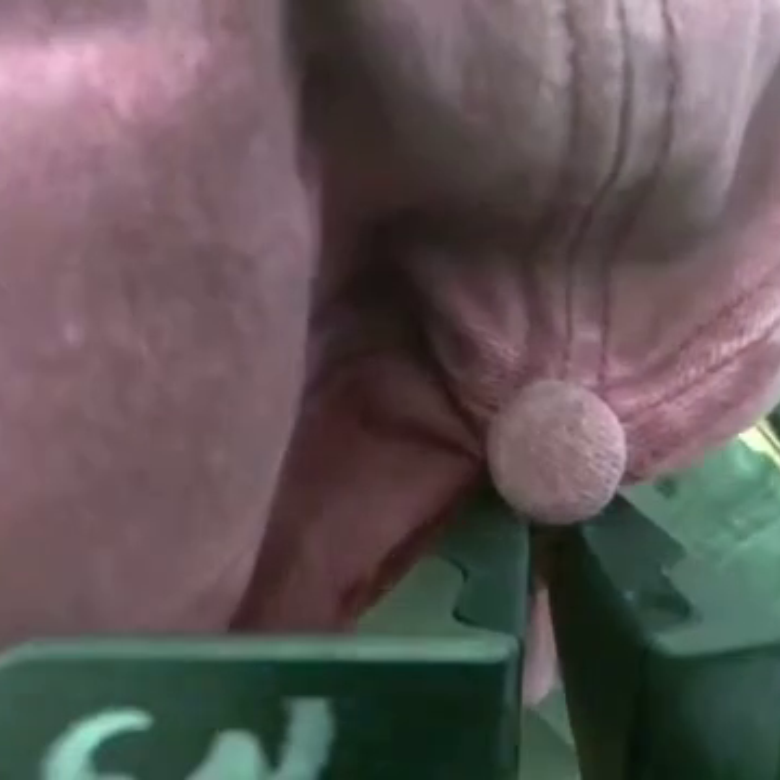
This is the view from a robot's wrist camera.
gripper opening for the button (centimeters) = 1.7
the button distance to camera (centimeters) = 8.7
